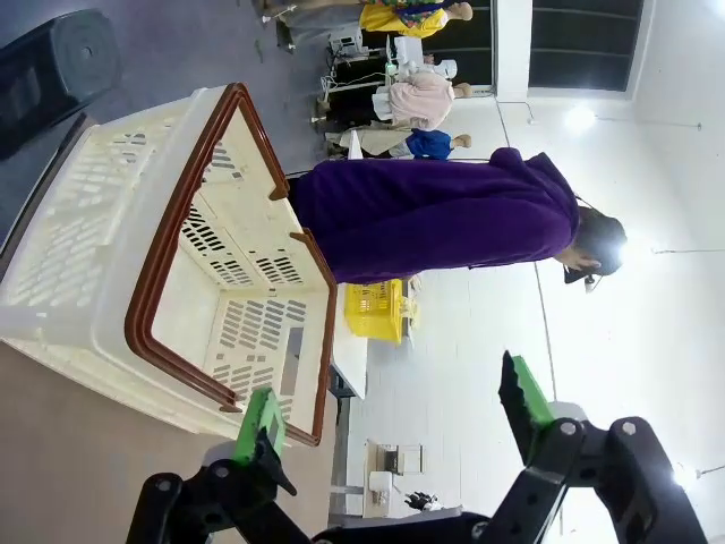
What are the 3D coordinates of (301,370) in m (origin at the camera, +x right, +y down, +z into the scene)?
(-0.089, 0.132, 0.578)

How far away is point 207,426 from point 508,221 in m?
0.702

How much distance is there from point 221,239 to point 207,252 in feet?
0.164

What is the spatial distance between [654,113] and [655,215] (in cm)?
161.9

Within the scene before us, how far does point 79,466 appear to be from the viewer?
1.103ft

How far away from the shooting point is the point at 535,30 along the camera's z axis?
4.365 meters

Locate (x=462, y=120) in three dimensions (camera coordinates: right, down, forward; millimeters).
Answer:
(1469, -2341, 5696)

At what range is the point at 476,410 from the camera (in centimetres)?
457.9

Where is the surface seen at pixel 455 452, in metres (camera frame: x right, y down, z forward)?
(1.072, 2.028, 4.421)

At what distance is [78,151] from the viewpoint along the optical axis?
1.126 feet

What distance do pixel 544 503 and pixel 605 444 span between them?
0.108ft

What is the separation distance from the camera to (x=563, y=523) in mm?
3731

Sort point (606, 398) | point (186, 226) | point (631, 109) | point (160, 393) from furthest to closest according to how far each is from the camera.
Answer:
point (631, 109) > point (606, 398) > point (186, 226) > point (160, 393)

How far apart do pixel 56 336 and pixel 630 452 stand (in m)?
0.322

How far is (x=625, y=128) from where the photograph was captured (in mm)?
5002

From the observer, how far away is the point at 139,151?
32.8 cm

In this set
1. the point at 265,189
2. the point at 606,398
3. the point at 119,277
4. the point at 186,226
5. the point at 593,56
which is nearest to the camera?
the point at 119,277

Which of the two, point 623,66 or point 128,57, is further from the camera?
point 623,66

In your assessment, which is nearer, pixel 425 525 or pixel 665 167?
pixel 425 525

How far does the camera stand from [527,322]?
4.733m

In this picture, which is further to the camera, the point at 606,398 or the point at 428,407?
the point at 428,407

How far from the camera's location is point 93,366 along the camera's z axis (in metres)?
0.274

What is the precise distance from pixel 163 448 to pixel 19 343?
279 mm
